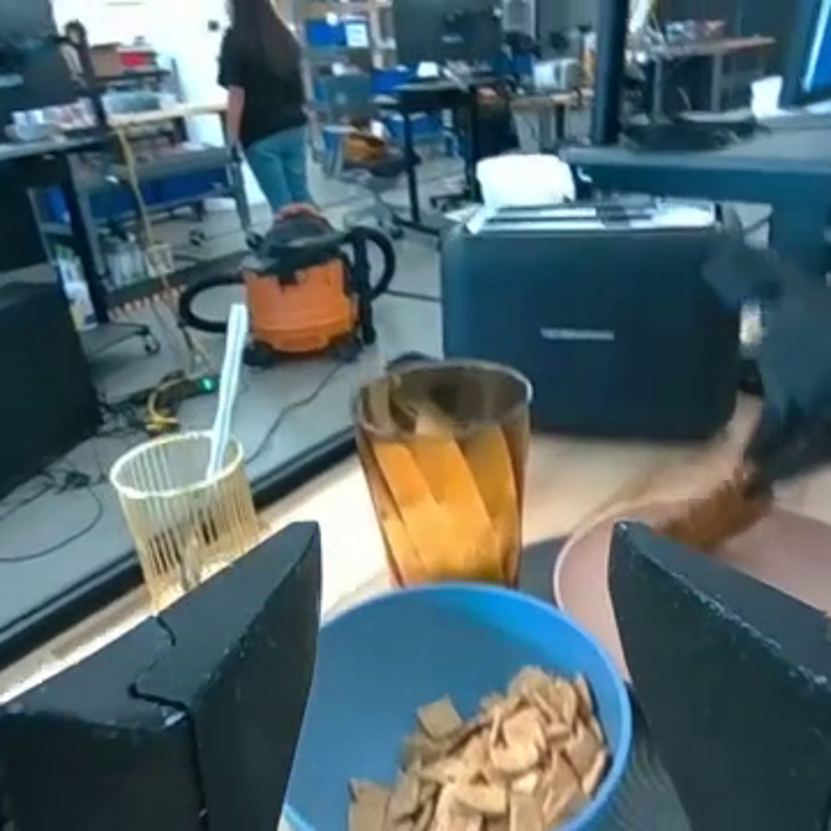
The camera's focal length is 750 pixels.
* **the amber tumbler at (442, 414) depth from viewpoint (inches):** 16.2
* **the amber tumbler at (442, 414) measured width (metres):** 0.078
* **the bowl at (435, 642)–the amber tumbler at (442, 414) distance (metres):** 0.121
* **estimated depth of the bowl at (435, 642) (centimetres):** 37.3
